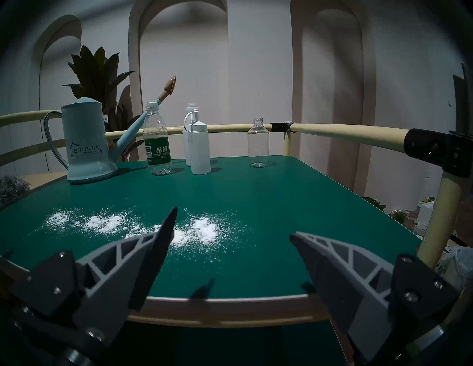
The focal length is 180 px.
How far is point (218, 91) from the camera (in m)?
1.529
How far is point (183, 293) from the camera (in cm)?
13.3
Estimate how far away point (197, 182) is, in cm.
40.4
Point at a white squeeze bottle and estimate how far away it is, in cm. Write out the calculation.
Location: (199, 149)
Edges: (188, 142), (208, 140)
Size in the image = sqrt((208 - 188)^2 + (142 - 140)^2) = 20 px
Physical size: about 5.0 cm
Depth = focal length * physical size / size in the image = 180 * 5.0 / 20 = 45.0 cm
